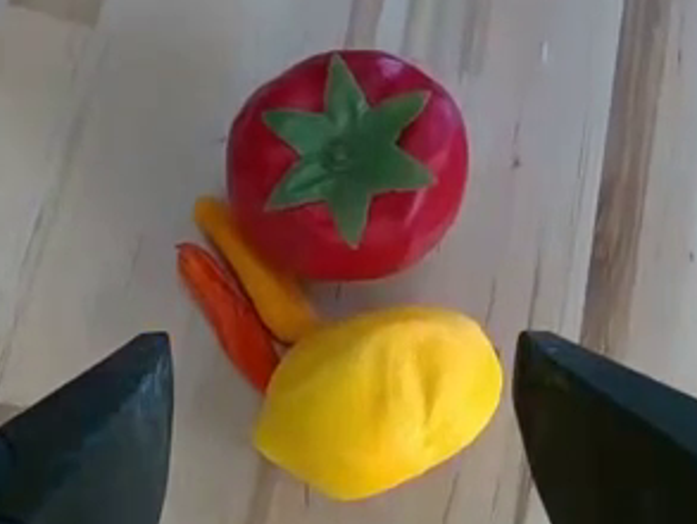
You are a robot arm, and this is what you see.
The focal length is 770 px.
Prompt: Camera distance of point x=124, y=267? Give it in cm. Roughly is fine.
Response: 24

Prompt: Please report the distance between the lens and point x=120, y=503. Give it in cm. Roughly is fine.
Response: 8

Prompt: Please report the distance between the lens and point x=105, y=117. Give it in cm. Roughly is fine.
Response: 25

